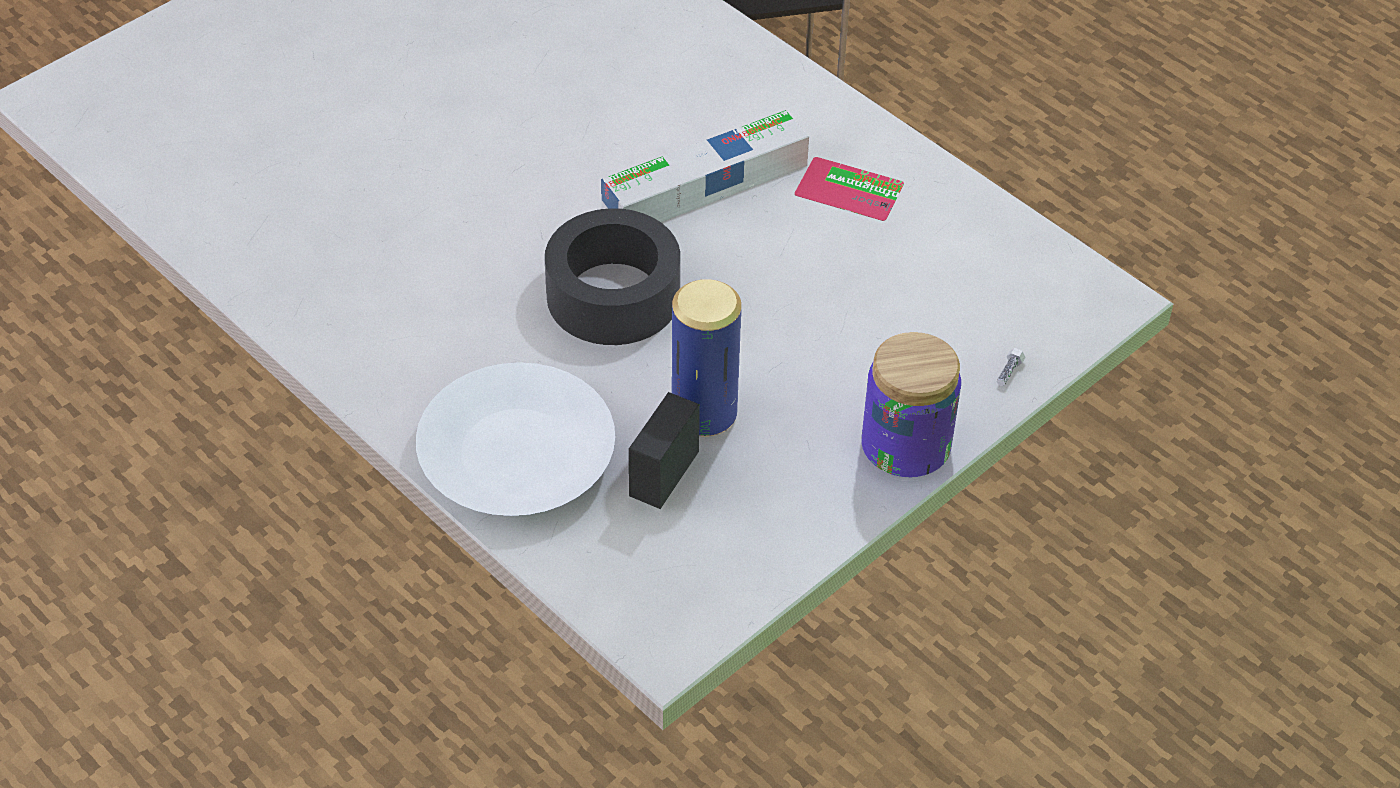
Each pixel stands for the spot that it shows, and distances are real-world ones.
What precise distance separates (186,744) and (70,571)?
0.302 metres

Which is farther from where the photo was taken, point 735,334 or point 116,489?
point 116,489

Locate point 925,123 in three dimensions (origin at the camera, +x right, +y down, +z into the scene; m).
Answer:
(0.331, -0.397, 3.246)

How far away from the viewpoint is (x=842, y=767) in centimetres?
252.9

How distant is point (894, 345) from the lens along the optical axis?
67.15 inches

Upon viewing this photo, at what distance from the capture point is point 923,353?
1701 mm

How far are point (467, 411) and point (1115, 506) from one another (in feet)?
4.058

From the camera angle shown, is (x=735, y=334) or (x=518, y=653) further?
(x=518, y=653)

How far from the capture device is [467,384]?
5.852ft

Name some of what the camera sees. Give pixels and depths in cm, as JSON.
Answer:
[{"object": "box", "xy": [663, 450], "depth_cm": 168.8}]

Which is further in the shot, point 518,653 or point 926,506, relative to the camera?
point 518,653

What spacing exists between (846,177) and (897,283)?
135 millimetres

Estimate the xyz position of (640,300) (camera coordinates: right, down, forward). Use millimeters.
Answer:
(-49, -76, 1807)

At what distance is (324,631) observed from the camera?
8.668 ft

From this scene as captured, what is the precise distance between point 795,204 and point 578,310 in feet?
0.814

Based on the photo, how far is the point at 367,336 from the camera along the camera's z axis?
184.2cm

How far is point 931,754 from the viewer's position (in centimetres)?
254.2

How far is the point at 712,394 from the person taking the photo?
1733mm
